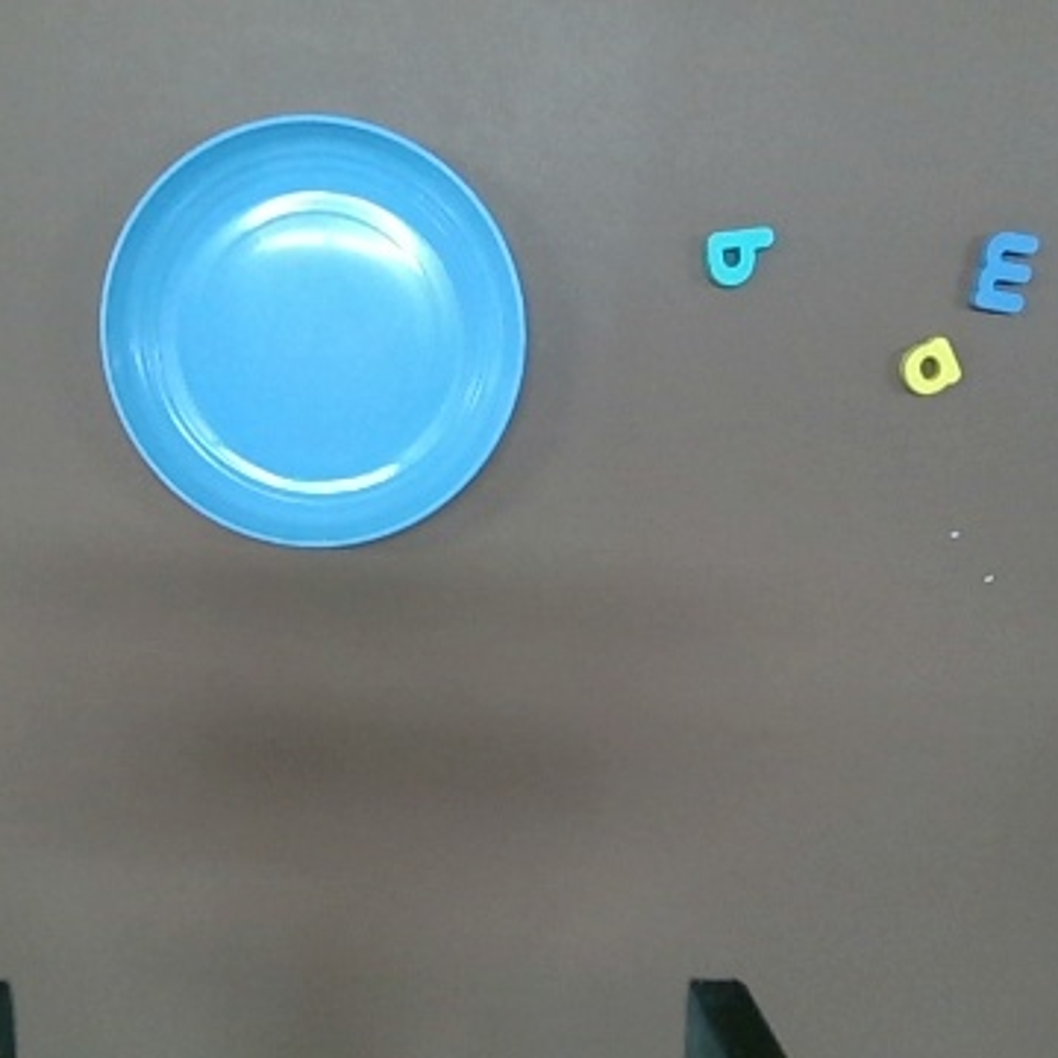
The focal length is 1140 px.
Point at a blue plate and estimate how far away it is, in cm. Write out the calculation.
Location: (310, 327)
Opposite edges: (162, 178), (465, 481)
Span in pixels = sqrt((465 - 162)^2 + (481 - 178)^2) = 429 px
True span ≈ 19.7 cm
Depth = focal length * true span / span in pixels = 1140 * 19.7 / 429 = 52.3 cm
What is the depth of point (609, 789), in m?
0.61
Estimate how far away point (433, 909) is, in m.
0.63
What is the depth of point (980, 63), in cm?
52.6
